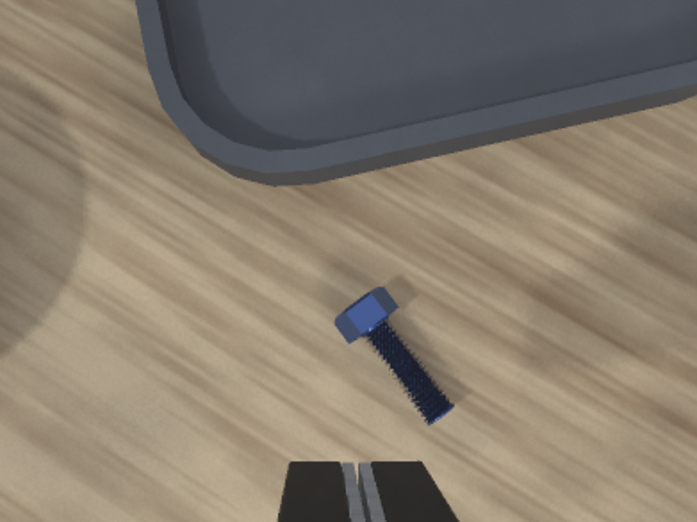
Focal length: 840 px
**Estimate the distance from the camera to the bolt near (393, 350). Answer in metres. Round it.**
0.24 m.

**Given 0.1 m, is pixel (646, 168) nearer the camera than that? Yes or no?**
No.

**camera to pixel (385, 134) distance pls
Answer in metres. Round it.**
0.24 m.

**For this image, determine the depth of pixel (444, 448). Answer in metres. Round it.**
0.24 m.

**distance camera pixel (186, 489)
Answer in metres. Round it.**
0.24 m.

